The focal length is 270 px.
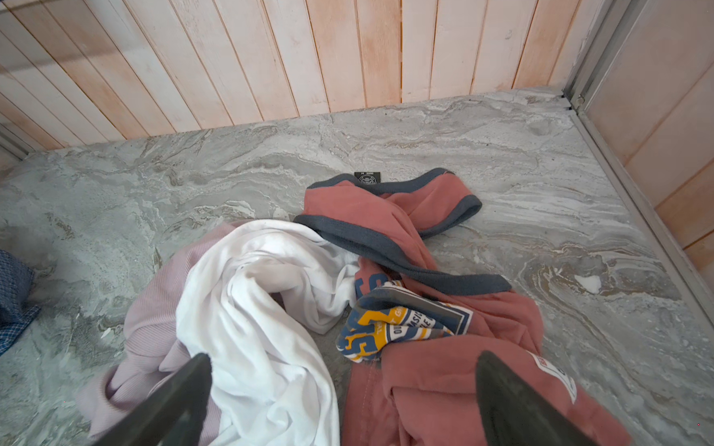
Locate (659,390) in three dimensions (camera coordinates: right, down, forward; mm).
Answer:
(241, 125, 236)

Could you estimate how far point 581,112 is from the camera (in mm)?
443

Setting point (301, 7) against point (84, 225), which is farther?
point (84, 225)

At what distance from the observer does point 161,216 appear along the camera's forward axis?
1.374 feet

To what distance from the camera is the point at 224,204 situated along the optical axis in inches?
16.29

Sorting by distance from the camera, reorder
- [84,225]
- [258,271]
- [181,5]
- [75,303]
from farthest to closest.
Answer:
[84,225] > [181,5] > [75,303] > [258,271]

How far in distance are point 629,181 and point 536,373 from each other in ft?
1.170

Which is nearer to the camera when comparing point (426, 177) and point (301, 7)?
point (426, 177)

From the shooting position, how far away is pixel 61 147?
622mm

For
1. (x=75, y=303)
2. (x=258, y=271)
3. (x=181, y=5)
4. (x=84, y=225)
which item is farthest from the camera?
(x=84, y=225)

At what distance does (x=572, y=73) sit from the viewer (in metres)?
0.440

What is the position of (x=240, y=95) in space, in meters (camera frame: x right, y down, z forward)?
(-0.227, -0.232, 0.504)

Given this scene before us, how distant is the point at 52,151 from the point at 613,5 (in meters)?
1.067

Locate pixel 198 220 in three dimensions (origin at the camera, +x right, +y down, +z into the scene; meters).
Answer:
(-0.245, -0.004, 0.403)

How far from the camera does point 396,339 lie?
21.1cm

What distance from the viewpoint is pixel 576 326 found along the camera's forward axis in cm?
26.6

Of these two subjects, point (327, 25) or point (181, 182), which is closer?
point (327, 25)

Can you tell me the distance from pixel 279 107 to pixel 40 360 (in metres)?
0.487

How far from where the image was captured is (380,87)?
0.481m

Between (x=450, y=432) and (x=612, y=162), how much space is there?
1.453 feet

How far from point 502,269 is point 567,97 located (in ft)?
1.070

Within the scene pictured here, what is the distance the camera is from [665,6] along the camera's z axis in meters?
0.333

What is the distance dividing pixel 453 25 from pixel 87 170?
72.8 cm
